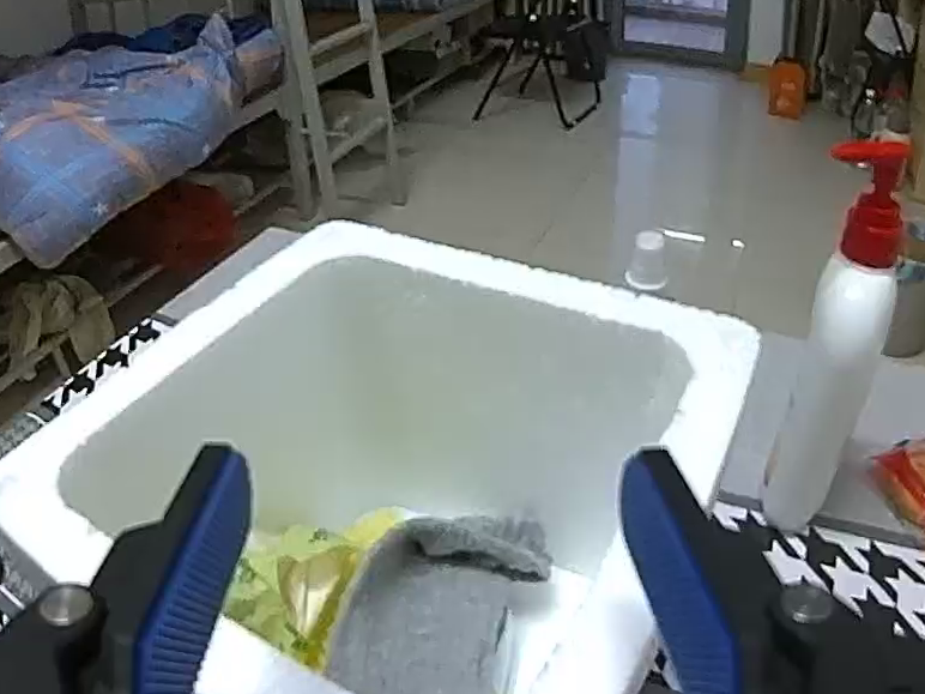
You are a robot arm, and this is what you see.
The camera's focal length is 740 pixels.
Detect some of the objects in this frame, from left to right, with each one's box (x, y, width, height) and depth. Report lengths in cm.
yellow plastic bag: [223, 509, 180, 161]; 24.6 cm
white pump bottle: [762, 141, 147, 390]; 27.4 cm

